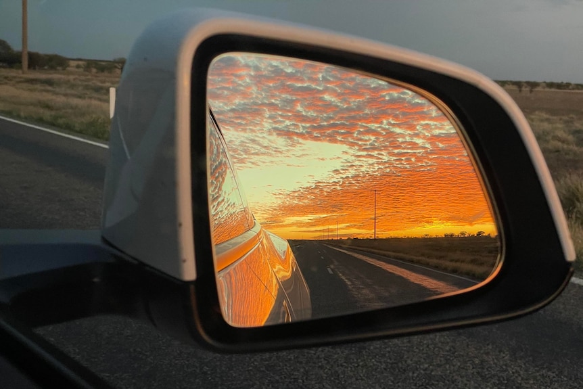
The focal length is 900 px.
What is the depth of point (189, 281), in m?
0.384
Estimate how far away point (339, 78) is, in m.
0.494
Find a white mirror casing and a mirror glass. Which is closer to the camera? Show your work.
White mirror casing: pixel (166, 131), depth ≈ 38.4 cm
Mirror glass: pixel (337, 193), depth ≈ 48.8 cm
Compare the depths: 38.4 < 48.8
Closer: white mirror casing
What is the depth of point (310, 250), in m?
0.455
